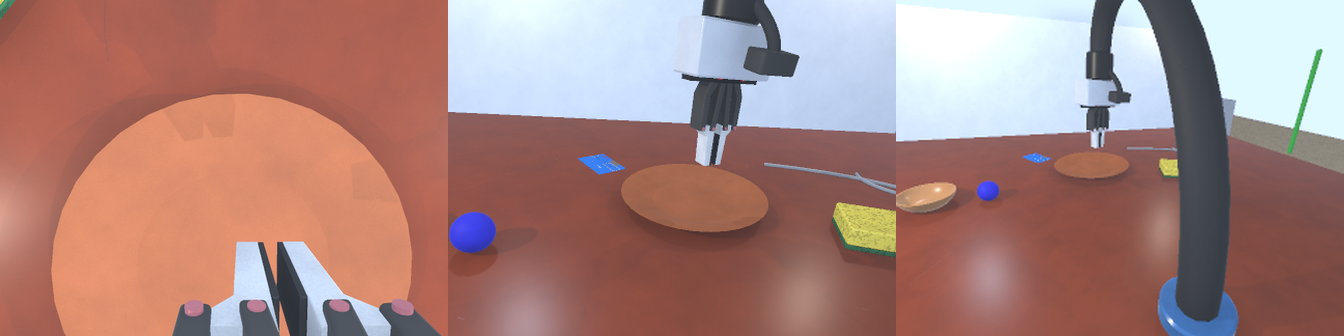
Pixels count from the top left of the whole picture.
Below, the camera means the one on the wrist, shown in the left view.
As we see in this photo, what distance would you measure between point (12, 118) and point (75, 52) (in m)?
0.06

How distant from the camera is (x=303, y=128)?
0.18 metres

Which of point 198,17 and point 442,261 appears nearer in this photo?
point 198,17

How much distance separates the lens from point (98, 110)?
19.3cm

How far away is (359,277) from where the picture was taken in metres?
0.20

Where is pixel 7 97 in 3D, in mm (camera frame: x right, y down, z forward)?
(-129, -42, 190)

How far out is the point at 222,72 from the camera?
19.3 centimetres

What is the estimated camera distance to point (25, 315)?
0.21m

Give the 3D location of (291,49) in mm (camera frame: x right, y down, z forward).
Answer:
(41, -72, 193)

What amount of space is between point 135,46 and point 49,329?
0.19 meters

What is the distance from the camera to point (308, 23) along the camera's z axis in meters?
0.19

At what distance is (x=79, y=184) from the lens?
0.18 m

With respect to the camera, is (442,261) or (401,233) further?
(442,261)

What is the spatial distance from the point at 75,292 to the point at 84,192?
2.44 inches

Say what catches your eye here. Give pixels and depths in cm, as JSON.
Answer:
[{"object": "plate", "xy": [214, 196], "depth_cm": 19.9}]

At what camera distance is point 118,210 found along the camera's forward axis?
0.19 m

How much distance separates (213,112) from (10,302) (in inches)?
7.07

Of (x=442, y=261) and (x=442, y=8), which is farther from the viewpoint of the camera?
(x=442, y=261)
